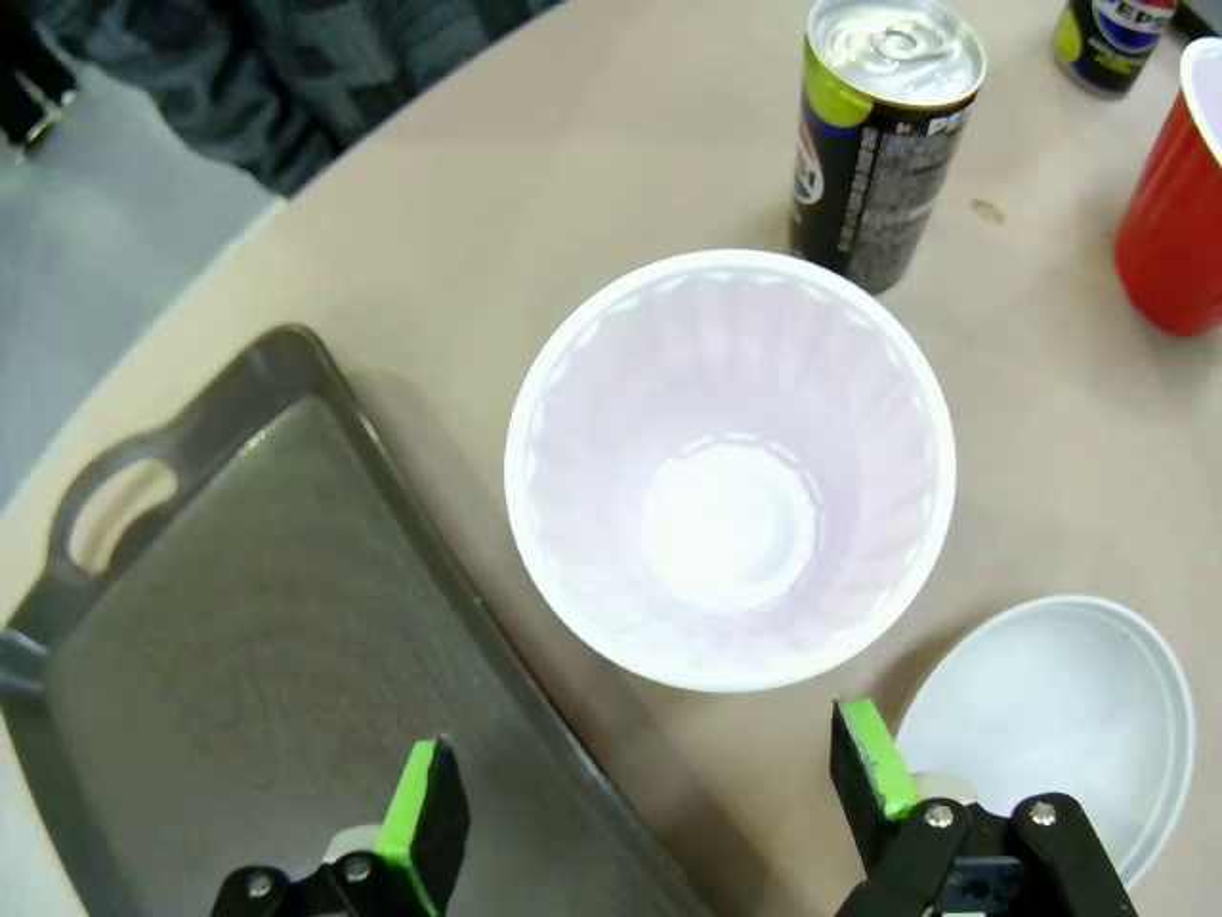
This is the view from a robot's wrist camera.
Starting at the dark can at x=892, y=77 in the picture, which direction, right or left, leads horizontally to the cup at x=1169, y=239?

right

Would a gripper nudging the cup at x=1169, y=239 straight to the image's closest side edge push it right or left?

right

